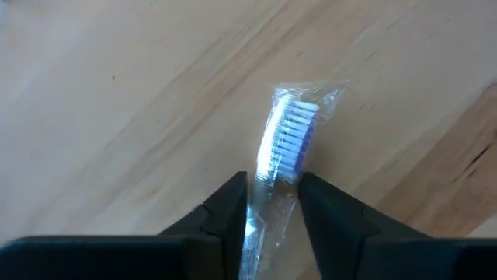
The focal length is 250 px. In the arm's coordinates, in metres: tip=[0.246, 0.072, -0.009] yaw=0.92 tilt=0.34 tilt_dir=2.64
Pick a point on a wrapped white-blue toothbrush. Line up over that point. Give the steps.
Wrapped white-blue toothbrush: at (291, 133)
Going straight down, the gripper lands at: (273, 186)
Gap right in the picture ≈ 0.006 m
Gap up in the picture ≈ 0.022 m
Picture right, in the arm's axes = (cos(yaw), sin(yaw)) = (cos(0.92), sin(0.92)) = (0.606, 0.796)
Picture up, in the arm's axes = (-sin(yaw), cos(yaw)) = (-0.796, 0.606)
Move = gap right · picture right + gap up · picture up = 0.006 · (0.606, 0.796) + 0.022 · (-0.796, 0.606) = (-0.014, 0.018) m
Target = tip + move = (0.246, 0.072) + (-0.014, 0.018) = (0.232, 0.090) m
Distance to move = √((-0.014)² + 0.018²) = 0.023 m
Already lined up (within 0.02 m)? 0.023 ≥ 0.02, so no
